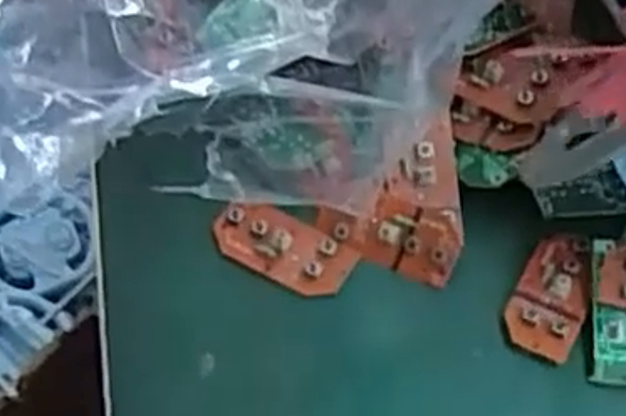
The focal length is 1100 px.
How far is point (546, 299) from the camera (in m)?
0.451
